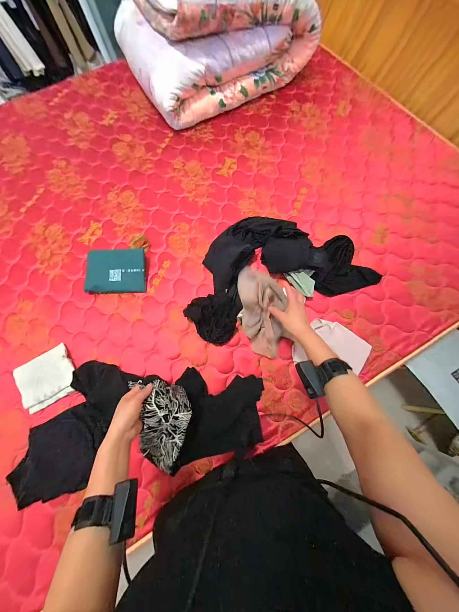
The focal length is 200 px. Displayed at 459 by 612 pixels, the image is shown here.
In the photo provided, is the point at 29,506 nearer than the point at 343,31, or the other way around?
the point at 29,506

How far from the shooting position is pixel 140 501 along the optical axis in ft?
1.778

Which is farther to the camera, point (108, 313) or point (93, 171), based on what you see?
point (93, 171)

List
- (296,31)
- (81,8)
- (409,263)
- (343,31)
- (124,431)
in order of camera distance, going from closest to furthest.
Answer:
(124,431)
(409,263)
(296,31)
(343,31)
(81,8)

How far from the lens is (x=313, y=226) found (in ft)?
2.608

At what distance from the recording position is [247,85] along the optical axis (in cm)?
92.7

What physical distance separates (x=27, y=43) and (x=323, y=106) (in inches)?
90.14

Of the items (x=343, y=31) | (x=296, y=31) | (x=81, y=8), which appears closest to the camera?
(x=296, y=31)

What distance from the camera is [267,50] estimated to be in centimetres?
85.4

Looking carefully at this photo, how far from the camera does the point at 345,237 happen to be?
0.720 metres

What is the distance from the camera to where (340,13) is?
43.60 inches

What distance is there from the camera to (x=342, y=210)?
2.667ft

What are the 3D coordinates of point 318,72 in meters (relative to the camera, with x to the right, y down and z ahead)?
(0.446, -1.170, 1.027)

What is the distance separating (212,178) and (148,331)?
692 mm

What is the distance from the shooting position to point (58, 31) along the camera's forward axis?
1548 mm

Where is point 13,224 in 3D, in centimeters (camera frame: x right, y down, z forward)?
(-88.4, -33.3, 84.1)

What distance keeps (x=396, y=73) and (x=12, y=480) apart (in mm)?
2209

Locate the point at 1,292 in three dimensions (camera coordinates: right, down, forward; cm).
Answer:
(-84.2, -4.8, 75.5)

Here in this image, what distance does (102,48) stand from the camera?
1698 mm

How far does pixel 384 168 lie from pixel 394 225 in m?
0.298

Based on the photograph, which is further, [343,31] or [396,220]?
[343,31]

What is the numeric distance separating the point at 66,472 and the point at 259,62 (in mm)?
1643

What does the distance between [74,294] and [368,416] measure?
0.914 metres
